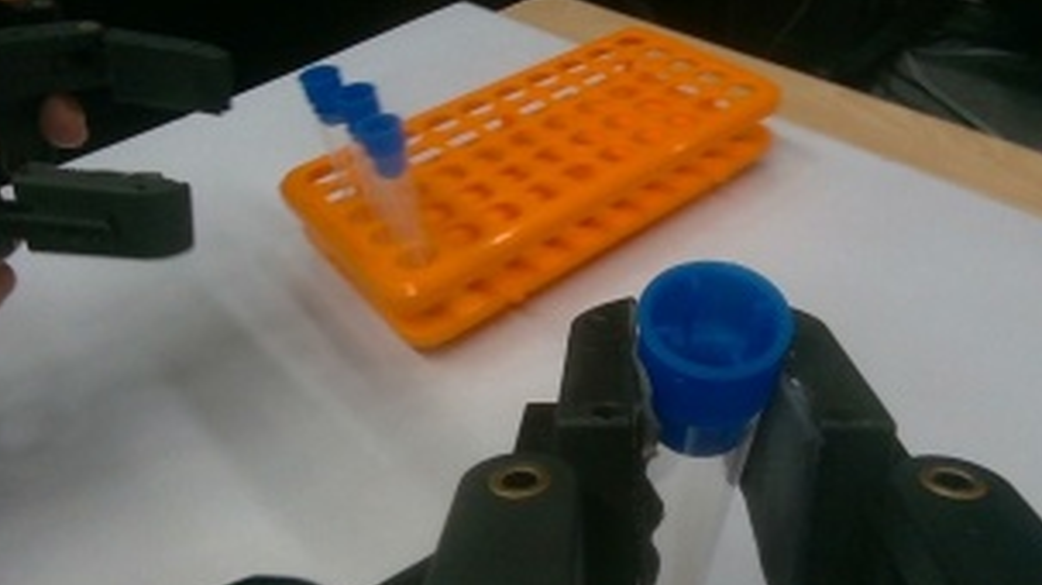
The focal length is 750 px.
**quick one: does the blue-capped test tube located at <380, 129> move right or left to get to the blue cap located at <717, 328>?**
right

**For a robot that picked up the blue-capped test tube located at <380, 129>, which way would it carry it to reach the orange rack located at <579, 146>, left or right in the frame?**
right

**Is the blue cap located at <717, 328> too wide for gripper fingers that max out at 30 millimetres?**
no

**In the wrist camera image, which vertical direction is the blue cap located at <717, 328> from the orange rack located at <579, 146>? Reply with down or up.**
down

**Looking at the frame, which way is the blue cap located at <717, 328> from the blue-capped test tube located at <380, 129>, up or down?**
down

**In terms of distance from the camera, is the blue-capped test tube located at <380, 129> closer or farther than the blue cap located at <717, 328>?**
farther

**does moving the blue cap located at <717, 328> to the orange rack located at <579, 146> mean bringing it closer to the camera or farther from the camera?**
farther

